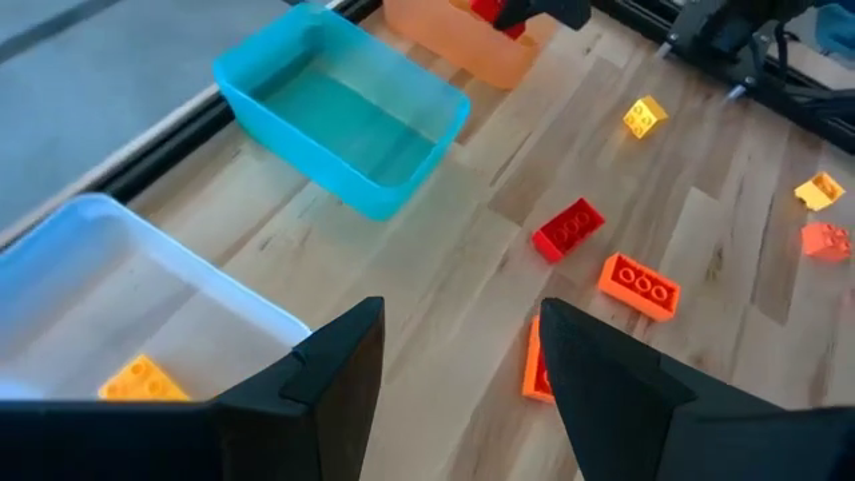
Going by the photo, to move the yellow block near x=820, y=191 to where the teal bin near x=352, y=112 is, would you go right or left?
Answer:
left
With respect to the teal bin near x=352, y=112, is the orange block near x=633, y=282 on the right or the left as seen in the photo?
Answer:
right
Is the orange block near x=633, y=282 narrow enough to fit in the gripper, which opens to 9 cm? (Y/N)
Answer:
Y
